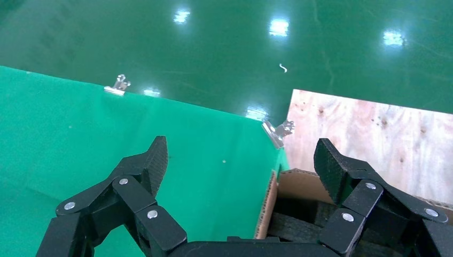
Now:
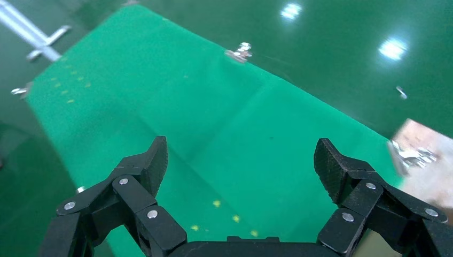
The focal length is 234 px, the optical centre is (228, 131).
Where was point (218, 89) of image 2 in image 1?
[107, 128]
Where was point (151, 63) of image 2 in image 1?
[28, 123]
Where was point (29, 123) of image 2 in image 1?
out of view
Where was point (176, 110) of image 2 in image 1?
[72, 164]
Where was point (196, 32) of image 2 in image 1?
[68, 77]
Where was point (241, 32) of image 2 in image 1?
[113, 65]
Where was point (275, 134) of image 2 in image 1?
[173, 152]
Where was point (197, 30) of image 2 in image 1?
[68, 75]
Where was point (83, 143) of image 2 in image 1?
out of view
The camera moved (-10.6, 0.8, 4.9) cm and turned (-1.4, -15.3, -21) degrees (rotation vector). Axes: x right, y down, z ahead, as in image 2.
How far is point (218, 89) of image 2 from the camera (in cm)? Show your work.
Match in image 1: (107, 128)
Lens distortion: small
With the camera's turn undone = (107, 128) rotated by (1.4, 15.3, 21) degrees = (186, 94)
Disparity in x = 186 - 218 = -32 px
Pixels from centre = 186 - 228 = -42 px
Depth = (focal length * move right - pixels from centre * move ahead) / disparity = (234 * (-10.6) - (-42) * 4.9) / (-32) = (-2480.4 - (-205.8)) / (-32) = -2274.6 / (-32) = 71.1 cm
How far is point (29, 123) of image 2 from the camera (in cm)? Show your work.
Match in image 1: out of view, so can't triangulate
Estimated depth ≈ 95.1 cm
